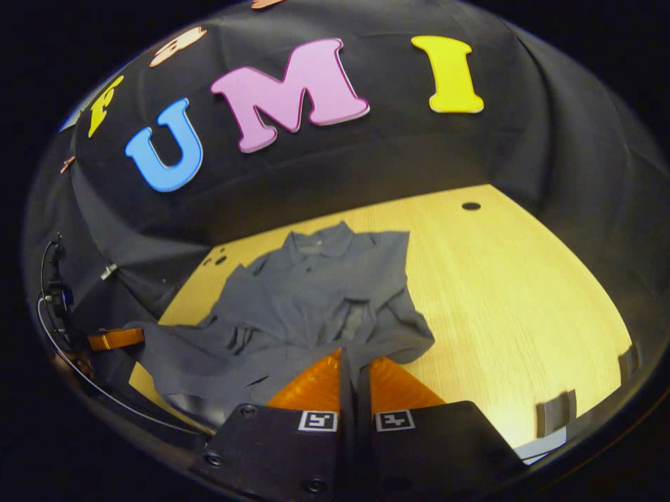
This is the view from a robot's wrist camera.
Question: the depth at point 292,334?
Answer: 31.8 cm

Question: Pick the nearer of point 267,174 and point 493,270.
Answer: point 493,270

Question: Estimate the camera's range to point 514,316.
Answer: 23.5 cm

Question: I need to know which of point 392,393 and point 430,169 is farther from the camera.
Answer: point 430,169

